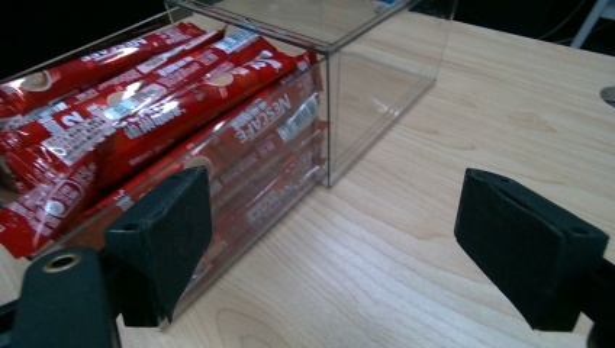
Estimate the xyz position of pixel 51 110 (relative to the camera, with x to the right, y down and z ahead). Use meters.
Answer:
(-0.136, -0.033, 0.166)

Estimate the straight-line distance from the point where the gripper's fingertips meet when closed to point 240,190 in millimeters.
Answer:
73

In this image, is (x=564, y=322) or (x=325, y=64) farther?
(x=325, y=64)

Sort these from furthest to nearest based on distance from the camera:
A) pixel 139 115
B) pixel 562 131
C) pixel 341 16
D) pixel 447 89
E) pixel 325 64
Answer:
1. pixel 341 16
2. pixel 447 89
3. pixel 562 131
4. pixel 325 64
5. pixel 139 115

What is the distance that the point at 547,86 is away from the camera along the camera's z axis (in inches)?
12.49

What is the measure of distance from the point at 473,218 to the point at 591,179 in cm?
22.1

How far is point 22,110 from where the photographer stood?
0.16m

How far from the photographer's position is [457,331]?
16.8cm

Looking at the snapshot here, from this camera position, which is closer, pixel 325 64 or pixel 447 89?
pixel 325 64

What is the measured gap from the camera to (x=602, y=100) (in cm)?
29.7

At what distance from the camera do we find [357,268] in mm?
195

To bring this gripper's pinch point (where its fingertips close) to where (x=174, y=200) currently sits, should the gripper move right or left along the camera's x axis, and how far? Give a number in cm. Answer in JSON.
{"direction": "left", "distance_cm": 4.0}

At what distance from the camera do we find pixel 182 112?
0.13 meters

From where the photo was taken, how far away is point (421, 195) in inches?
9.12

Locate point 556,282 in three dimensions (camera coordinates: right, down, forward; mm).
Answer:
(51, 22, 65)

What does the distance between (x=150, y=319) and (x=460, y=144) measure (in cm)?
26.3

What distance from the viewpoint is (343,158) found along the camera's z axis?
0.768ft

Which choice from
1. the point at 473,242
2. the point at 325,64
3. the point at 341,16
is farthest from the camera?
the point at 341,16

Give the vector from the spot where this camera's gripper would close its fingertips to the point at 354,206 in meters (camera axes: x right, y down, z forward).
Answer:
(0.025, 0.017, 0.115)

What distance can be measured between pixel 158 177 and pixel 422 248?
0.527ft

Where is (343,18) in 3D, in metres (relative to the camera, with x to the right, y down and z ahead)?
(0.040, -0.173, 0.349)

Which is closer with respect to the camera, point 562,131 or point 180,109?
point 180,109

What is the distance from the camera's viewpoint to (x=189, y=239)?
3.20 inches

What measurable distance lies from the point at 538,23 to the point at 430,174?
146.8cm

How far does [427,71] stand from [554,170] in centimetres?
13.3

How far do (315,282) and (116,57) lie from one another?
179 mm

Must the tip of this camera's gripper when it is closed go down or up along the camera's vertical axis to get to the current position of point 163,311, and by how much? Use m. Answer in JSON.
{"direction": "down", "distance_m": 0.023}
